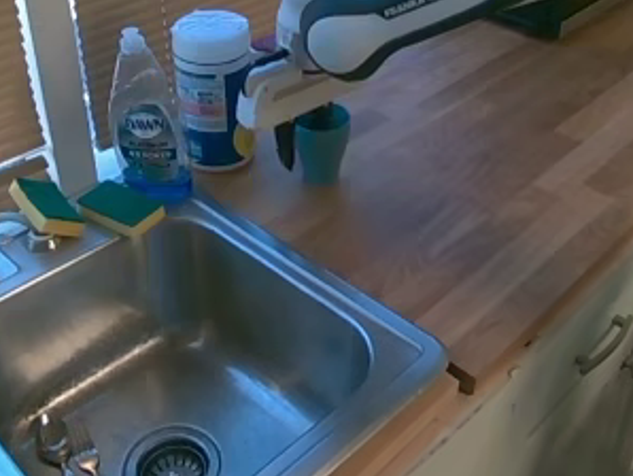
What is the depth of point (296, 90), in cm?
105.2
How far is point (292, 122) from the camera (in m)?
1.090
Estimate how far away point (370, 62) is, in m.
0.871
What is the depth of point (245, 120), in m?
1.038
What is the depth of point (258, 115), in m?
1.028
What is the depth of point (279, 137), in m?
1.112
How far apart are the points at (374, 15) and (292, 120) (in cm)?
27.4
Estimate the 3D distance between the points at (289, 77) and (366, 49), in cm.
18.4
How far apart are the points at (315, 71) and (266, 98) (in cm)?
7.1
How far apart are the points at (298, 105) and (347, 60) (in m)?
0.205
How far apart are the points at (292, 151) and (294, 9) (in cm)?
21.6
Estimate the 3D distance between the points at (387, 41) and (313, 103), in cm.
24.9
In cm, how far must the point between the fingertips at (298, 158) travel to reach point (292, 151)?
3.9
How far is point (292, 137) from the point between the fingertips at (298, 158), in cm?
6.2
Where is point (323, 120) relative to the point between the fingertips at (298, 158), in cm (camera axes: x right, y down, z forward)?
3.3, -5.2, -2.6
